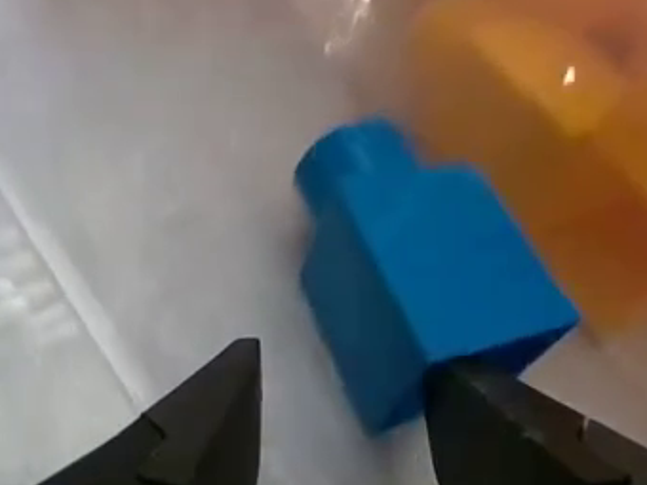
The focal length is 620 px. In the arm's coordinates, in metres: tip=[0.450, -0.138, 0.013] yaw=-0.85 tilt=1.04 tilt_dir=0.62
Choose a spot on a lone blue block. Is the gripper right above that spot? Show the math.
Lone blue block: pixel (431, 272)
Where the gripper would land: (326, 410)
Gap right in the image ≈ 0.011 m
Gap up in the image ≈ 0.010 m
Image right, in the arm's axes = (cos(yaw), sin(yaw)) = (cos(-0.85), sin(-0.85)) = (0.660, -0.751)
Image up, in the arm's axes = (-sin(yaw), cos(yaw)) = (0.751, 0.660)
Move = gap right · image right + gap up · image up = 0.011 · (0.660, -0.751) + 0.010 · (0.751, 0.660) = (0.015, -0.002) m
Target = tip + move = (0.450, -0.138) + (0.015, -0.002) = (0.465, -0.140) m
Length of the move = √(0.015² + (-0.002)²) = 0.015 m
Lined up (within 0.02 m)? 0.015 < 0.02, so yes
